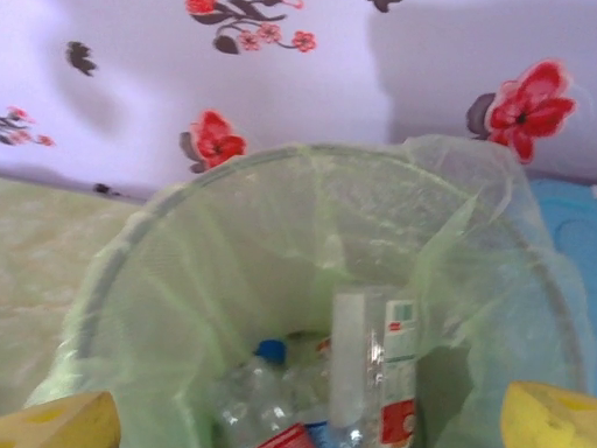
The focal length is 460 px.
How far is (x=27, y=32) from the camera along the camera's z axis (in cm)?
48.1

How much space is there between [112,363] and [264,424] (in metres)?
0.186

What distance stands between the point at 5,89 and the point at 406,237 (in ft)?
1.716

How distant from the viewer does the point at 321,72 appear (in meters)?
0.437

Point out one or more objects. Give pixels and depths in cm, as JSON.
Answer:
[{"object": "bin", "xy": [134, 265], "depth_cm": 27.2}]

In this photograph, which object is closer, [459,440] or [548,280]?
[548,280]

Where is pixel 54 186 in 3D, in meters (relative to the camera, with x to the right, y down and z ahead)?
(-0.374, -0.058, 0.693)

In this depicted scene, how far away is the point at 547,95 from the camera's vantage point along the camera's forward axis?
401 mm

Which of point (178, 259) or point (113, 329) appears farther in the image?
point (178, 259)

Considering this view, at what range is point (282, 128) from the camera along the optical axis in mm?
506

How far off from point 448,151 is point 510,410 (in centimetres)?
22.2

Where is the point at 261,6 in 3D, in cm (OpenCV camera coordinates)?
(-3.2, -19.1, 39.9)

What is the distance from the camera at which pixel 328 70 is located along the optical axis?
1.424 feet

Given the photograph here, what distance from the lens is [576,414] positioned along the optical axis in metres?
0.073

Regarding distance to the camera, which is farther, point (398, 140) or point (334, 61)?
point (398, 140)

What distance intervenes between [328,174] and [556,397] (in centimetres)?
24.7

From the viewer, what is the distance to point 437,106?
1.432 feet

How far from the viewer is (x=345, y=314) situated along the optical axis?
0.385 m
